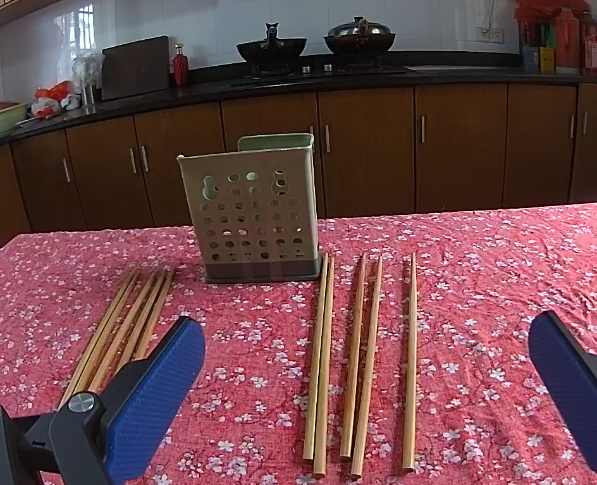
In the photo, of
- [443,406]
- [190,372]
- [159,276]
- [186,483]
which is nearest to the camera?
[190,372]

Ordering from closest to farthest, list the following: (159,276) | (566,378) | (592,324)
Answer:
(566,378)
(592,324)
(159,276)

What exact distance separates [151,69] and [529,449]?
7.019ft

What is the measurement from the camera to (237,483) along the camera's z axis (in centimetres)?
20.8

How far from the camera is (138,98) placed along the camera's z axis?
1675mm

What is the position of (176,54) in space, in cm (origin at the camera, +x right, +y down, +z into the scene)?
(-68.9, -96.7, 184.4)

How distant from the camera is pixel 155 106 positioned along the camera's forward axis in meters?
1.43

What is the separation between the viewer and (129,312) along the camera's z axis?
37.3 cm

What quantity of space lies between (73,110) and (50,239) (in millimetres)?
1585

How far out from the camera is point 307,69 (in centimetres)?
151.0

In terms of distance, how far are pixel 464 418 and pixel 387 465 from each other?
2.43 inches

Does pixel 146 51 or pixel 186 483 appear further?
pixel 146 51

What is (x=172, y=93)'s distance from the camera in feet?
5.20

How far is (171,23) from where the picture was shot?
1.77 metres

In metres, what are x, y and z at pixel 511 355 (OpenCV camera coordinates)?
(0.164, 0.094, 0.268)

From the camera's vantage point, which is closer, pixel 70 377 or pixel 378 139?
pixel 70 377

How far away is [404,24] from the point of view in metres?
1.74

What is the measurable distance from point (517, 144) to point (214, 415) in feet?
5.39

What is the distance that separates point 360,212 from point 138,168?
0.96m

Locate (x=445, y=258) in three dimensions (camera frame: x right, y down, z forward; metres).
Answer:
(0.164, 0.020, 0.419)

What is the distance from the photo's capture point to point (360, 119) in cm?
143.8

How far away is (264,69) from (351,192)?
2.189ft

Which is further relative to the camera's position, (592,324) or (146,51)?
(146,51)
